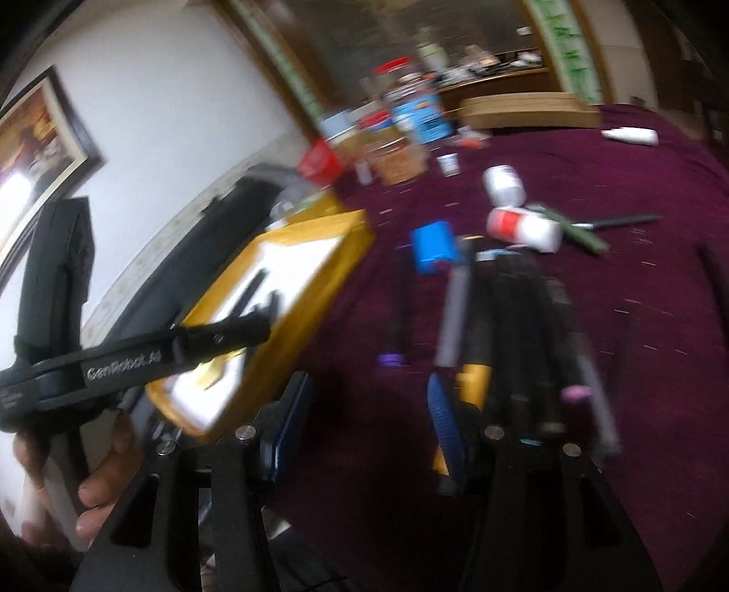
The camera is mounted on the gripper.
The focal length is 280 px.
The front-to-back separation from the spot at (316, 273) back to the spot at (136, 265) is 76.0 cm.
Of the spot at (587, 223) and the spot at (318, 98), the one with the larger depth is the spot at (318, 98).
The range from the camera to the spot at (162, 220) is 113.1 cm.
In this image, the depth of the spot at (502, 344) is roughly 16.0 cm.
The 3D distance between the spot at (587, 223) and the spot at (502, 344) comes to 15.9 cm.
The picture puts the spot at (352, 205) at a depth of 50.2 cm.
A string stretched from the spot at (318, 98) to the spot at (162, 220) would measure 111.1 cm.
